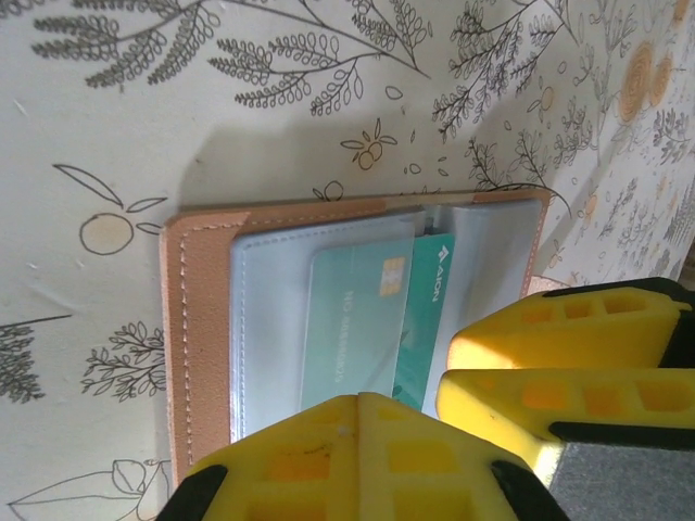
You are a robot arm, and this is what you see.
Distance between the surface at (x=674, y=85) and the surface at (x=104, y=24) please
[a] 3 inches
[b] 27 inches
[c] 13 inches
[d] 6 inches

c

What is the depth value of the surface at (x=487, y=371)?
[a] 3 inches
[b] 4 inches

b

Depth to the surface at (x=169, y=373), please.
[a] 7 inches
[b] 4 inches

b

What's the z-distance of the surface at (x=526, y=137) from the camera?
[a] 16 inches
[b] 6 inches
[c] 10 inches

b

What's the distance to the surface at (x=584, y=325) from the camera position? Roughly is fine.

5 inches

